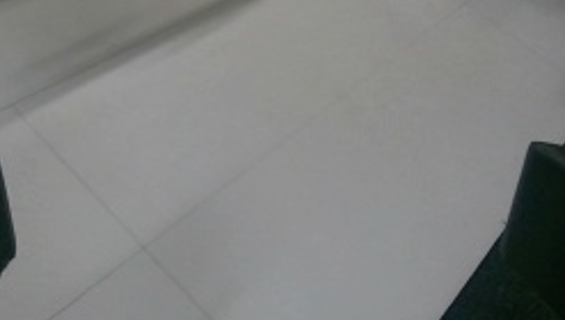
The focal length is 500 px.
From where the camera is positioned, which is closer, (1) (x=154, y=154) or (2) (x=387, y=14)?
(1) (x=154, y=154)

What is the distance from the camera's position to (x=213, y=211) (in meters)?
0.22

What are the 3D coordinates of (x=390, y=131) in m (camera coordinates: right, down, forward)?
(0.057, -0.015, 0.280)

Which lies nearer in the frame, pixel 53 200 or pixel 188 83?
pixel 53 200

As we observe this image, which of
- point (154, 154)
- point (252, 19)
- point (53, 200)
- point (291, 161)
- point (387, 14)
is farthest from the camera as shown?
point (387, 14)

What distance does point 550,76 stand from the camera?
1.181 feet

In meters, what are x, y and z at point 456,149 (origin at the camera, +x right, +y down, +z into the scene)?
(0.095, -0.005, 0.289)

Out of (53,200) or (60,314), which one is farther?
(53,200)

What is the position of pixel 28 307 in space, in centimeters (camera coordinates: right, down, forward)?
(-9.2, 5.3, 16.7)

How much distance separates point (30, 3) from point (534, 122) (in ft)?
0.98

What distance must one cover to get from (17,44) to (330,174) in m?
0.17

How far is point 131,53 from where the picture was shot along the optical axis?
0.26m

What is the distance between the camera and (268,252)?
21.3 centimetres

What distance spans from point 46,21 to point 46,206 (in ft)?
0.36

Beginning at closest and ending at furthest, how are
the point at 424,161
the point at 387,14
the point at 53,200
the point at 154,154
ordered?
1. the point at 53,200
2. the point at 154,154
3. the point at 424,161
4. the point at 387,14

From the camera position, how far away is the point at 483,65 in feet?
1.13

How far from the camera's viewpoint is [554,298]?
8.3cm

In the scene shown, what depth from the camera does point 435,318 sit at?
0.22 m

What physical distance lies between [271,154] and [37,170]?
10.7 cm

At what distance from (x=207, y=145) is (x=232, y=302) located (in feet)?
0.26

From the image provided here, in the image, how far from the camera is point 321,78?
0.29m

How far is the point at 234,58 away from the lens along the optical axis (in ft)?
0.91
